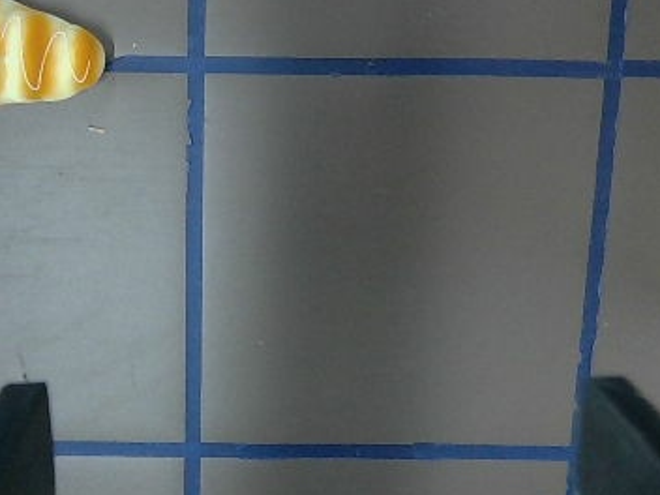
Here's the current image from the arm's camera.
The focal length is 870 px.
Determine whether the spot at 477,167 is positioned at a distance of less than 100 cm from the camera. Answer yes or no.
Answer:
Yes
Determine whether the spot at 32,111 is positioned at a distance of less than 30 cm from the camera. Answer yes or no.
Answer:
No
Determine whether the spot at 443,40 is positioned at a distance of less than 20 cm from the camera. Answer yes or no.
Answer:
No
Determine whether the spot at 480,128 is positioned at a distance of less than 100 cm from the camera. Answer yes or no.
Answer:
Yes
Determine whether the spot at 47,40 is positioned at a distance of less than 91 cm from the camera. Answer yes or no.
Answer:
Yes
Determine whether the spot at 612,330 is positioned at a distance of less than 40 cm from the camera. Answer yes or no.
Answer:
No
